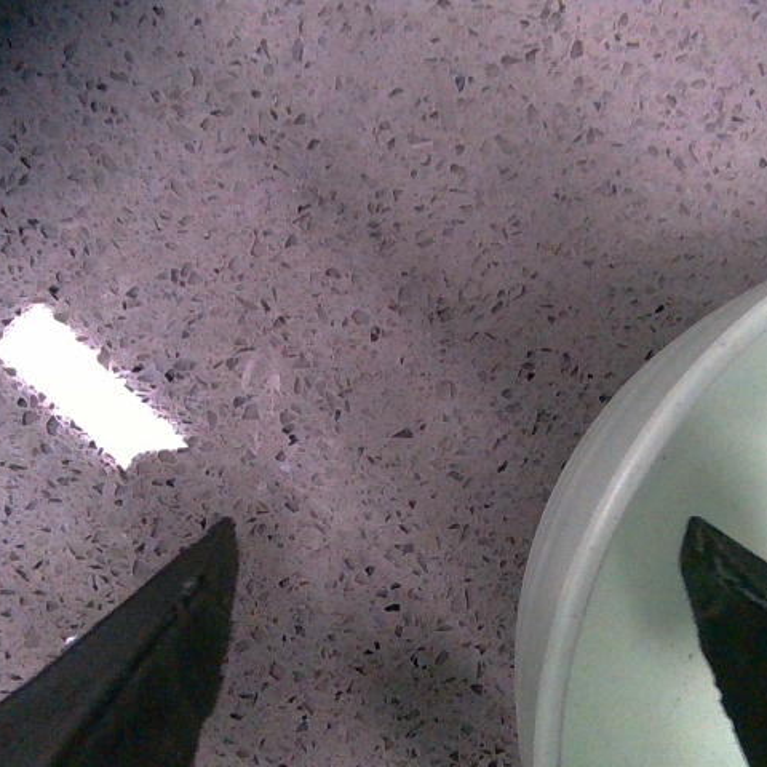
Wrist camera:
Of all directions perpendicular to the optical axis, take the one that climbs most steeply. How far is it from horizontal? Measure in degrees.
7
